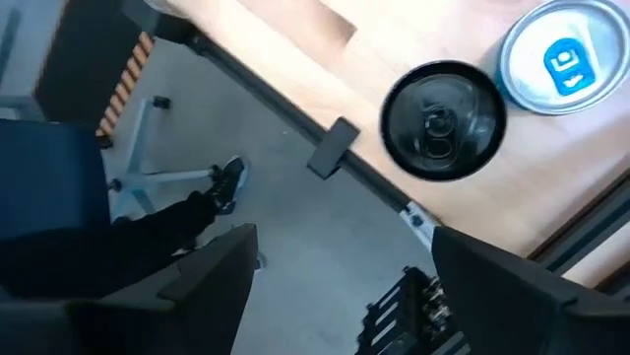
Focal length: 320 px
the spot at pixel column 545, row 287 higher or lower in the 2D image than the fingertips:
Lower
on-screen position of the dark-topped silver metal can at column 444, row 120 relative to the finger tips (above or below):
Above
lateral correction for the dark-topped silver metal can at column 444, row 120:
Right
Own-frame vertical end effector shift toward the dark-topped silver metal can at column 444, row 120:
Up
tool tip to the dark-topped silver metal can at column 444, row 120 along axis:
50 mm
